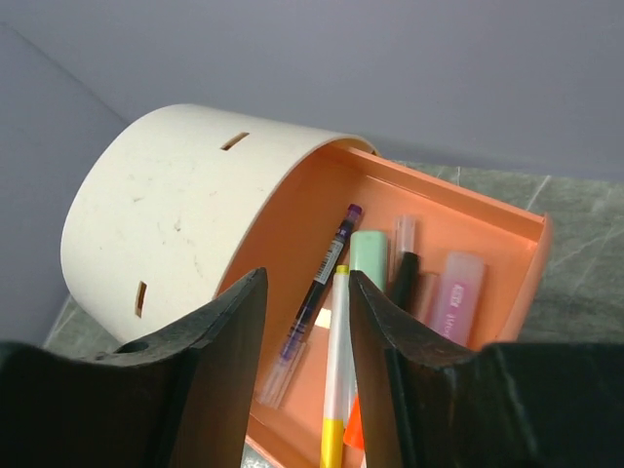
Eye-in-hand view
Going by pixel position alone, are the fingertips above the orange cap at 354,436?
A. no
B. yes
B.
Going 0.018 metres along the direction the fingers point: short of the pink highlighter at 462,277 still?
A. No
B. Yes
B.
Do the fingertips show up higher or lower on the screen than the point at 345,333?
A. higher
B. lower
A.
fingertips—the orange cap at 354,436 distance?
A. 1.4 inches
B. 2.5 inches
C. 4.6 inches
C.
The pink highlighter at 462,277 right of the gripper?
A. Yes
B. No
A.
